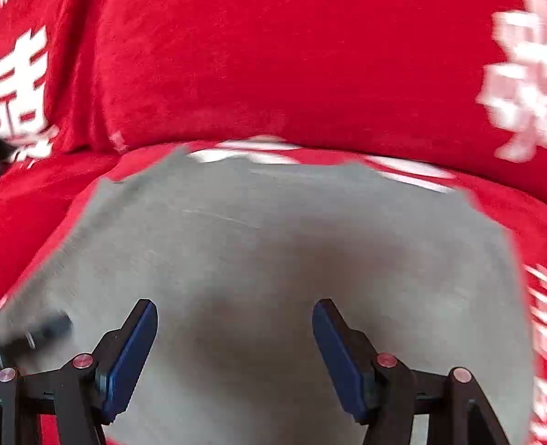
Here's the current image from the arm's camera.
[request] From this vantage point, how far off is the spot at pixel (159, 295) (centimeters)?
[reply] About 20.1 cm from the camera.
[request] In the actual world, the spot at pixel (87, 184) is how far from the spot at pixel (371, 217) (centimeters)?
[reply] Estimated: 41.7 cm.
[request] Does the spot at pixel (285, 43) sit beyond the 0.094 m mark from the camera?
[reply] yes
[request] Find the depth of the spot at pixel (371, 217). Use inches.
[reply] Somewhere near 9.5 in.
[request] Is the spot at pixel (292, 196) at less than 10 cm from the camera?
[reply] no
